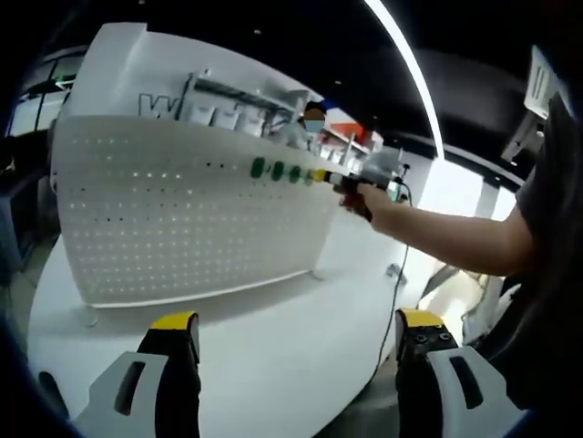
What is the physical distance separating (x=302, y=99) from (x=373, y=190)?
282.1 cm

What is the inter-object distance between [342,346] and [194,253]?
0.390 metres

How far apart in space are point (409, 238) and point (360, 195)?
0.141 m

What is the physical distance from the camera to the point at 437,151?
12.264 ft

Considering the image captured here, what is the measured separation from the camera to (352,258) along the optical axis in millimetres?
882

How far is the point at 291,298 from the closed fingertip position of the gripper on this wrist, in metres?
0.417

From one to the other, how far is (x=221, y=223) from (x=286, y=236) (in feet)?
0.642

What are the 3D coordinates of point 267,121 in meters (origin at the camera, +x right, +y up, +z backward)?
(-0.439, 1.637, -2.815)

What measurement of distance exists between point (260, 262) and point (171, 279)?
23.3 cm

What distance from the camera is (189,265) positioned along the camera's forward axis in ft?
1.169

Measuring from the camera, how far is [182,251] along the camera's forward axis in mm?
336

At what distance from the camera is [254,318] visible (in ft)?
1.328

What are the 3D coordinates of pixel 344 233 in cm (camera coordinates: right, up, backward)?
(32.6, -6.4, -122.8)

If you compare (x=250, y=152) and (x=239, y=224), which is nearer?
(x=250, y=152)

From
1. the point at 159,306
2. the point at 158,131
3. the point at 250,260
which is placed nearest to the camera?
the point at 158,131

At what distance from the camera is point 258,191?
399 mm

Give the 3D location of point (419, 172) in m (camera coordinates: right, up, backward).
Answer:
(3.508, 1.408, -4.490)

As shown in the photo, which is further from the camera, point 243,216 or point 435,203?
point 435,203

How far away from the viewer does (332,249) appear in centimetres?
92.3

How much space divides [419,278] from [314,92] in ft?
11.934

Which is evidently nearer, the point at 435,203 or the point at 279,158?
the point at 279,158

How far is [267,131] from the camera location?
273.7cm

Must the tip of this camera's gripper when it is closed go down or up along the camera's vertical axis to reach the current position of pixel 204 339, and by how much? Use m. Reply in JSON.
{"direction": "down", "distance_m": 0.179}

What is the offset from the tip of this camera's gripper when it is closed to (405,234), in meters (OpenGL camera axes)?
(0.185, 0.031, -0.156)

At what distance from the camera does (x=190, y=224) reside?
1.073 ft

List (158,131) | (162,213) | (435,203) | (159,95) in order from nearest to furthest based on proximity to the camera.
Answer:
(158,131) < (162,213) < (159,95) < (435,203)

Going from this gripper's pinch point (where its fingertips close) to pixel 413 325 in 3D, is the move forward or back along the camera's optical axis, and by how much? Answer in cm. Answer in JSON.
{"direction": "back", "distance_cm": 4.4}
